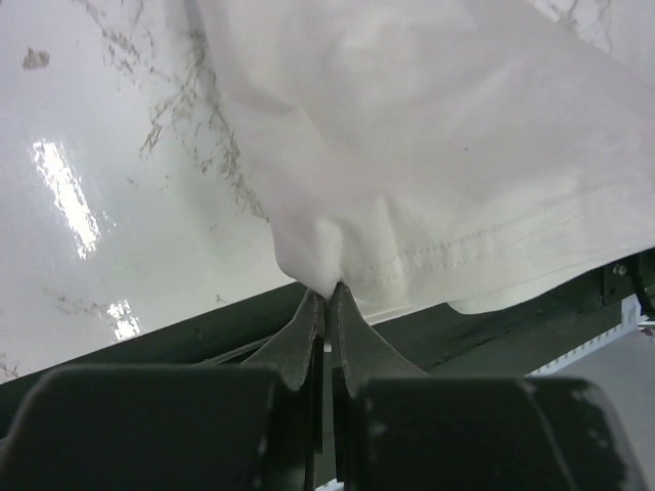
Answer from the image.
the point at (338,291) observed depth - 5.5 in.
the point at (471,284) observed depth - 5.6 in.
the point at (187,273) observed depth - 8.6 in.
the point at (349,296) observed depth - 5.4 in.
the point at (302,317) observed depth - 4.5 in.
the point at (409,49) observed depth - 7.3 in.
